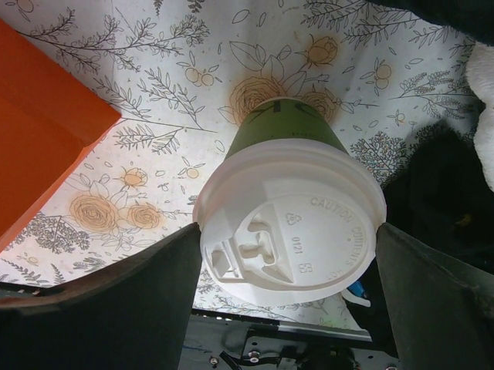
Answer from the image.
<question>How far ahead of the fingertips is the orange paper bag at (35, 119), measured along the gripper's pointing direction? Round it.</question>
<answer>about 6 centimeters</answer>
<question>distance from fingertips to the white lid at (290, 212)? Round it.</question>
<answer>about 2 centimeters</answer>
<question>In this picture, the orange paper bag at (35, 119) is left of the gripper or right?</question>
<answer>left</answer>
